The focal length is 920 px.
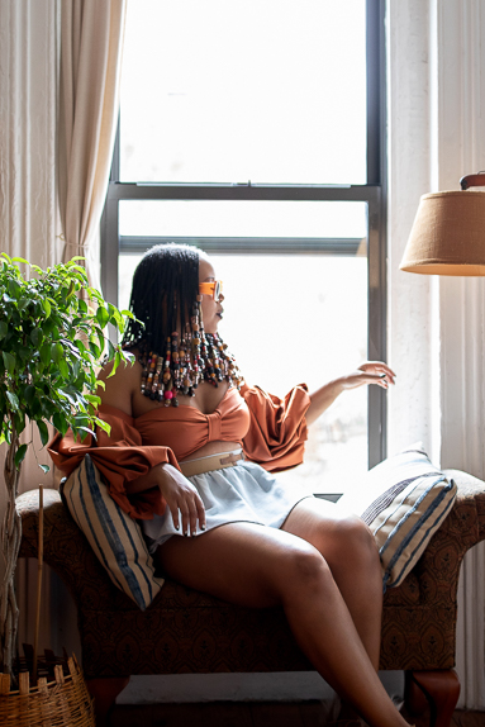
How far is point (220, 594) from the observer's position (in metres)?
2.40

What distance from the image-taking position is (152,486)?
7.85 ft

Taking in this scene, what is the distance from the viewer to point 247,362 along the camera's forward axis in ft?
10.6

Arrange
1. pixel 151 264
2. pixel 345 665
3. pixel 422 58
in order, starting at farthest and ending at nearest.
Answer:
pixel 422 58 → pixel 151 264 → pixel 345 665

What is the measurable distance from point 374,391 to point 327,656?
1207mm

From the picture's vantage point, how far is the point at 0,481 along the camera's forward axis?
289 centimetres

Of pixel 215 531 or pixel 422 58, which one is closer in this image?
pixel 215 531

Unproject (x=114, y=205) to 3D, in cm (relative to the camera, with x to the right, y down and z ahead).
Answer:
(-44, -55, 315)

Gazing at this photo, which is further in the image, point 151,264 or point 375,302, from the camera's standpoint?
point 375,302

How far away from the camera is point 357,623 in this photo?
235 centimetres

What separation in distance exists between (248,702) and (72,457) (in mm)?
1120

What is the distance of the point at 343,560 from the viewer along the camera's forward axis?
2.38 metres

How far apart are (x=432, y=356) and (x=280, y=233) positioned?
676 mm

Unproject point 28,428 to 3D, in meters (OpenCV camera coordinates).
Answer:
(-0.67, 0.20, 2.91)

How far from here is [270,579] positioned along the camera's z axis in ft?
7.55

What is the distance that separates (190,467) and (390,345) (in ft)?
3.03

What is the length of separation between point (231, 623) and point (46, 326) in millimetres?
934

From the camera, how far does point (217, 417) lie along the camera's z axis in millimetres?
2649

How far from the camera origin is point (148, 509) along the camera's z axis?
2.40m

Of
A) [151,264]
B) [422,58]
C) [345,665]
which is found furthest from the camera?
[422,58]

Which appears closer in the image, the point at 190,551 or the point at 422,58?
the point at 190,551

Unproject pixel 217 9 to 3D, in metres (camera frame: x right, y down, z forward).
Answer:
(-0.09, -1.26, 3.19)

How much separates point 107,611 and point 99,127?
1.52 meters
